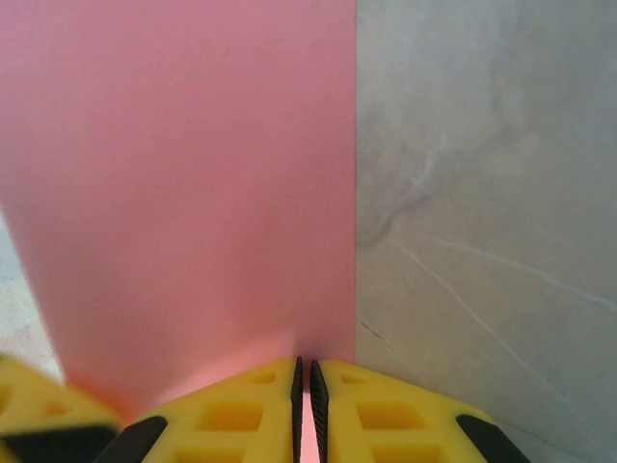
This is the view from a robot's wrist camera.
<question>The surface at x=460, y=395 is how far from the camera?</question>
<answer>72mm</answer>
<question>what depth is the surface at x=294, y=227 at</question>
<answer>78mm</answer>
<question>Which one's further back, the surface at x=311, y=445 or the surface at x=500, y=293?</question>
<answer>the surface at x=311, y=445</answer>
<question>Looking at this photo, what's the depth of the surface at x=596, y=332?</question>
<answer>55mm</answer>
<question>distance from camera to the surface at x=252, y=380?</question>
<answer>77mm</answer>
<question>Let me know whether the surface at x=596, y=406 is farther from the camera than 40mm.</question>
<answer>yes</answer>
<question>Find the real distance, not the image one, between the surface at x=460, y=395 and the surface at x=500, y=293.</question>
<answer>24mm</answer>
